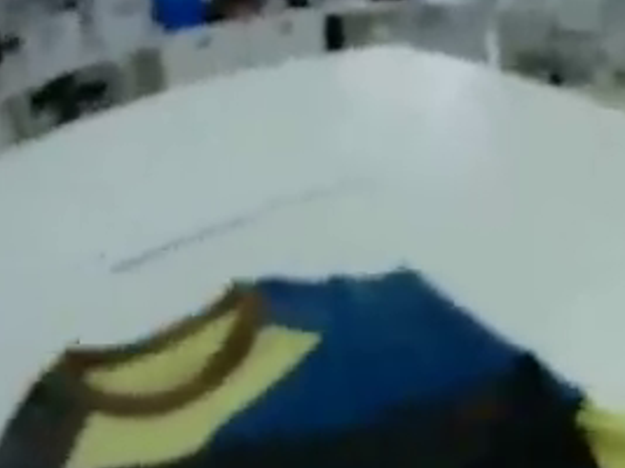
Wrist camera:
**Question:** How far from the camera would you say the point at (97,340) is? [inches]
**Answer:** About 12.1 inches

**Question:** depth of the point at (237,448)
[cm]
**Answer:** About 21.9 centimeters

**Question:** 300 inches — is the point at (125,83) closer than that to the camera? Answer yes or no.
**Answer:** Yes

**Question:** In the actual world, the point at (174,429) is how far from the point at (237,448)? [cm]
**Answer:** About 3.9 centimeters

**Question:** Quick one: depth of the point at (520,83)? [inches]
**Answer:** About 30.7 inches

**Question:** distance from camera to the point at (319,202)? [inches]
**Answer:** About 17.1 inches

